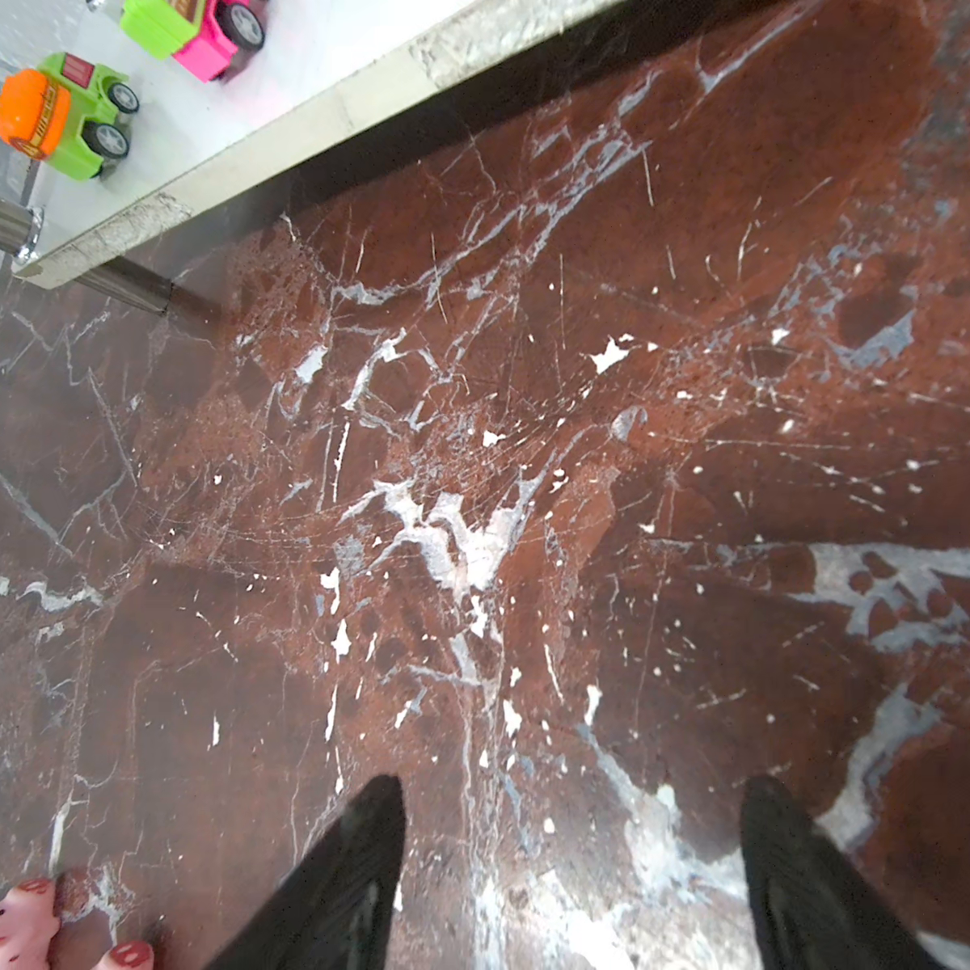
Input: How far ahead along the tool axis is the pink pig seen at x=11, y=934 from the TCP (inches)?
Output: 3.1 in
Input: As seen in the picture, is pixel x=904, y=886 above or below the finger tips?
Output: Below
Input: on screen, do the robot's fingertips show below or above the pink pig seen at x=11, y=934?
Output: Above
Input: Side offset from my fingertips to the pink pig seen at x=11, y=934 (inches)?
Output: Left 10.0 in
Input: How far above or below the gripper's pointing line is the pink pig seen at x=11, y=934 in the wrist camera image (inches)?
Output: Down 7.8 in
